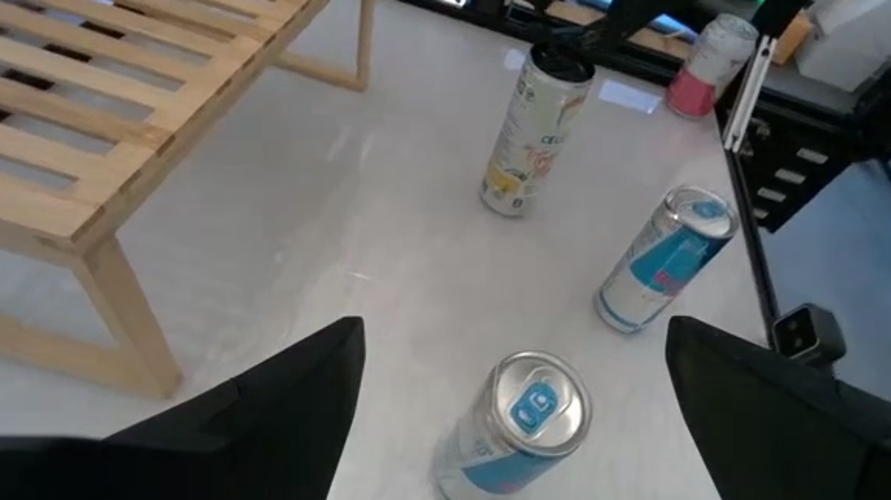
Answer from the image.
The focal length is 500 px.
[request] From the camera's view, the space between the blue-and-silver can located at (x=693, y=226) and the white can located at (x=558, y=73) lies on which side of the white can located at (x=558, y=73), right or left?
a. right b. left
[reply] a
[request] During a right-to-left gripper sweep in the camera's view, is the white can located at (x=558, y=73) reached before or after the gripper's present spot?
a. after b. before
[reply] b
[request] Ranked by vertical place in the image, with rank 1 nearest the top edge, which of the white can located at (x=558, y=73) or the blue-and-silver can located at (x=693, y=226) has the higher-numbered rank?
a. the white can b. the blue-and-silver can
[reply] b
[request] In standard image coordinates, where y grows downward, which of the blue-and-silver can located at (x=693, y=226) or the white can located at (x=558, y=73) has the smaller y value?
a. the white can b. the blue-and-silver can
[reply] a
